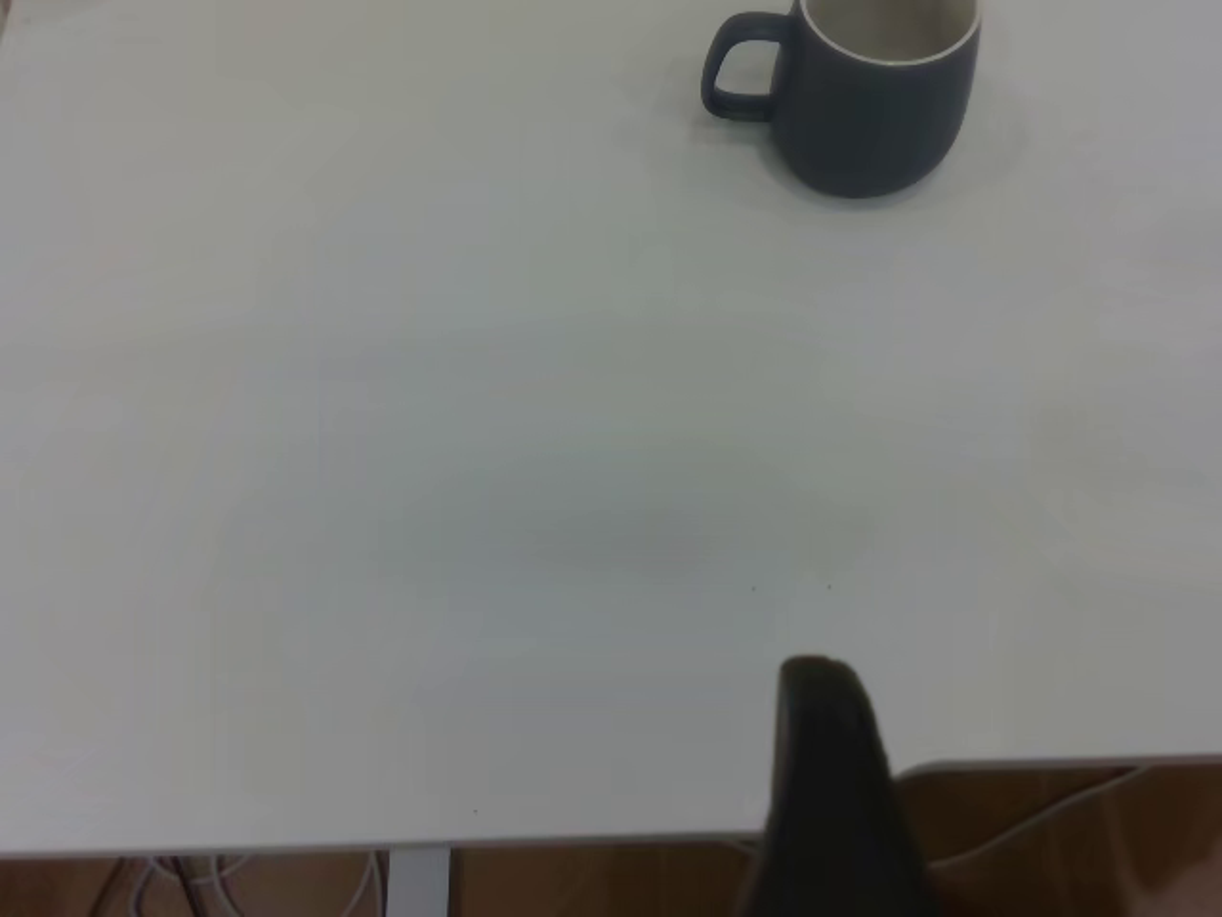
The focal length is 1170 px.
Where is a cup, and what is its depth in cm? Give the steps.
Pixel: (863, 109)
Edge pixels: (703, 99), (967, 99)
Size in the image = 967 - 703 = 264 px
Physical size ~ 12.3 cm
Distance from the camera = focal length * physical size / size in the image = 1170 * 12.3 / 264 = 54.5 cm
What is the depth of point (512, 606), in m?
0.480
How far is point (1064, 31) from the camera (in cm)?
61.2
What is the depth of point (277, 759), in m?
0.456
